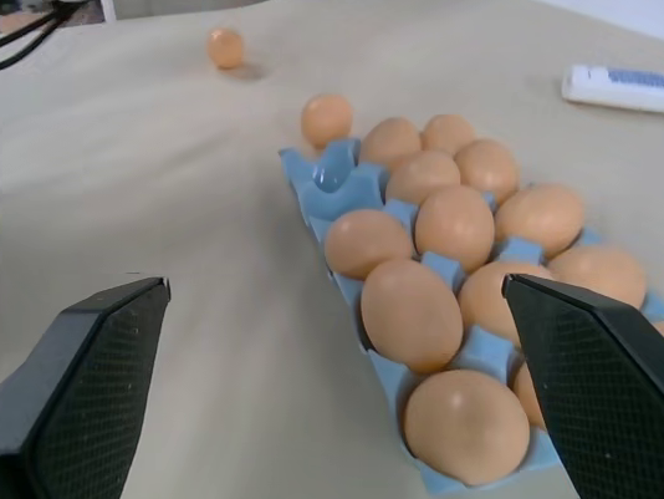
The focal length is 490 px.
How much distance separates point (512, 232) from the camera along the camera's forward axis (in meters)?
0.273

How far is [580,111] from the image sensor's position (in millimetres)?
476

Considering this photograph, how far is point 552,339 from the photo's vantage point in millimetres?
87

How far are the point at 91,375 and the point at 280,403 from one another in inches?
6.42

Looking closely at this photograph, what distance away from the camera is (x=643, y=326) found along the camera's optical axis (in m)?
0.074

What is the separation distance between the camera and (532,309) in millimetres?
95

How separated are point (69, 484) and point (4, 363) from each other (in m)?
0.211

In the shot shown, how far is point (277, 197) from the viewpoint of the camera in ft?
1.136

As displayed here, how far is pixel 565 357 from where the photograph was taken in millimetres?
83

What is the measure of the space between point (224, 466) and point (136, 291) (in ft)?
0.444

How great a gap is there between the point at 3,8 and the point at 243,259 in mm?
199

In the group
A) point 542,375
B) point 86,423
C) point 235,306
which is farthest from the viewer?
point 235,306

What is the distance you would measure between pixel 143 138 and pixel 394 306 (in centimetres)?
29.2

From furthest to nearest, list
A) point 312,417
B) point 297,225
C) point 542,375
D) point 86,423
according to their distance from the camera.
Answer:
1. point 297,225
2. point 312,417
3. point 542,375
4. point 86,423

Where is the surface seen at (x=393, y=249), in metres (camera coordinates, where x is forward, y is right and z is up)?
(0.247, 0.031, 0.000)

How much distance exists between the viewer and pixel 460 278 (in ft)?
0.812

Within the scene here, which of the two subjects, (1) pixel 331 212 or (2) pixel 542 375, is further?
(1) pixel 331 212

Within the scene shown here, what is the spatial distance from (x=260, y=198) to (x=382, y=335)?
0.546 feet

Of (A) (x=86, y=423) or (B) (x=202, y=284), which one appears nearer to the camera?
(A) (x=86, y=423)

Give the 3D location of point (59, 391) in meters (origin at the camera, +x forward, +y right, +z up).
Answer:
(0.060, -0.034, -0.018)

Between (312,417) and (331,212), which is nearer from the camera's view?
(312,417)

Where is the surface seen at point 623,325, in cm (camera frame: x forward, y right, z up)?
(7.3, 4.3, -1.1)

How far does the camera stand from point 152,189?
0.349 metres
